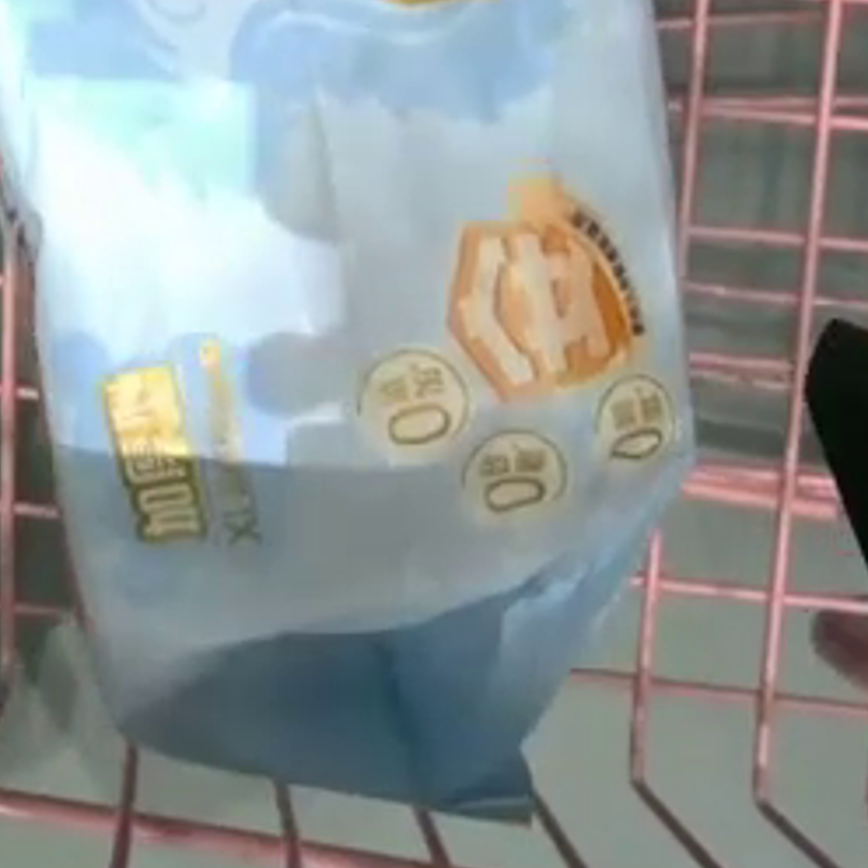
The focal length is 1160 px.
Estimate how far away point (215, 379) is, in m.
0.117
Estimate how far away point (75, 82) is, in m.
0.116
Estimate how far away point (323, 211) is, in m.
0.114
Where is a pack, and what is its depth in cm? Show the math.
Pixel: (348, 299)
Opposite edges: (36, 315), (677, 247)
Size in pixels = sqrt((677 - 36)^2 + (315 - 247)^2) = 645 px
Real size: about 6.9 cm
Distance = focal length * real size / size in pixels = 1160 * 6.9 / 645 = 12.4 cm
